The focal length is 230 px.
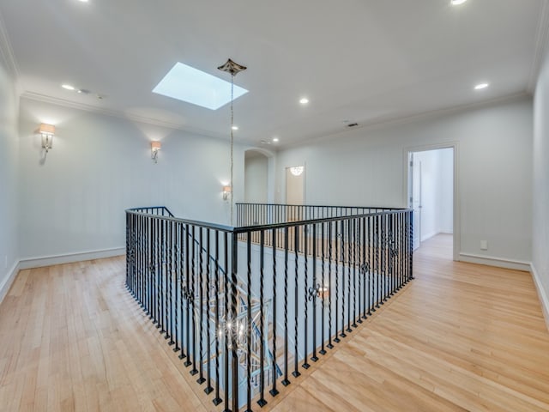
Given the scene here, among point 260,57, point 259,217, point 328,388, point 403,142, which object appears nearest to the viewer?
point 328,388

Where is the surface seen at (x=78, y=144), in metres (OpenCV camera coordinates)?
(-3.52, -1.10, 4.20)

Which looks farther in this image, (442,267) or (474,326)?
(442,267)

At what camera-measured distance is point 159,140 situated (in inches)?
204

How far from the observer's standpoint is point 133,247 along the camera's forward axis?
2980 mm

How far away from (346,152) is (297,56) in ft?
11.5

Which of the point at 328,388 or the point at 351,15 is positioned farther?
the point at 351,15

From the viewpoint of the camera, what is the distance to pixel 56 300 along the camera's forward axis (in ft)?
8.68

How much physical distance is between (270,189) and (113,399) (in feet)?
21.5

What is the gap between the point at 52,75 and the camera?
10.3 feet

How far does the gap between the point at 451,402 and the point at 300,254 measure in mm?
3041

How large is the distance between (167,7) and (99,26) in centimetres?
79

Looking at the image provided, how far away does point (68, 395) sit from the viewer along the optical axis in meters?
1.40

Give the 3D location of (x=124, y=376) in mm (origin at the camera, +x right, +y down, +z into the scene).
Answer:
(-998, 1136, 1560)

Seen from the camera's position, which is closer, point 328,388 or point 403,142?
point 328,388

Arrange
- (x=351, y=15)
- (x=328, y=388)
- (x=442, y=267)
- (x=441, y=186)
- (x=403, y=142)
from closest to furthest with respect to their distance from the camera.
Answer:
1. (x=328, y=388)
2. (x=351, y=15)
3. (x=442, y=267)
4. (x=403, y=142)
5. (x=441, y=186)

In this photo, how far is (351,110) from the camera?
436 cm

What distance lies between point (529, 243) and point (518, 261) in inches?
12.4

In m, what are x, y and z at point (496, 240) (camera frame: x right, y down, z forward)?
(3.63, 0.57, 3.83)

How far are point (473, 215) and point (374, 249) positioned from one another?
261 cm

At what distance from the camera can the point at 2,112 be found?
106 inches

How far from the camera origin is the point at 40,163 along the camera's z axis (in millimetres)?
3855

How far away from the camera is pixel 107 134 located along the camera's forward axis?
4.49 meters
